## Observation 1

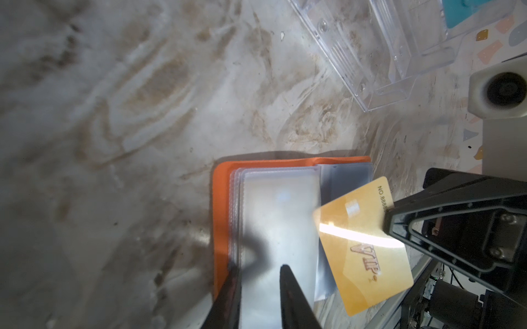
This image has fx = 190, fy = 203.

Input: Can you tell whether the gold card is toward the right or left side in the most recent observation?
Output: right
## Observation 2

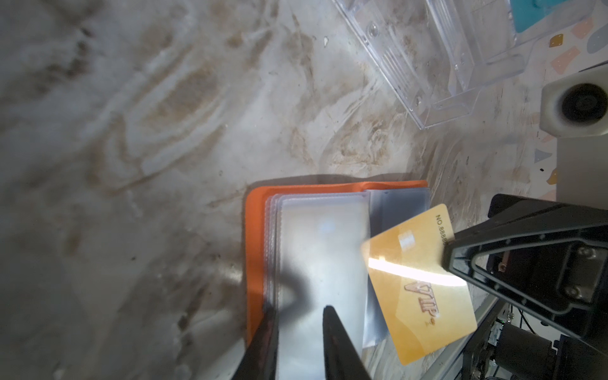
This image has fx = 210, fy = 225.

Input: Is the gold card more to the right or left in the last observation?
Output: right
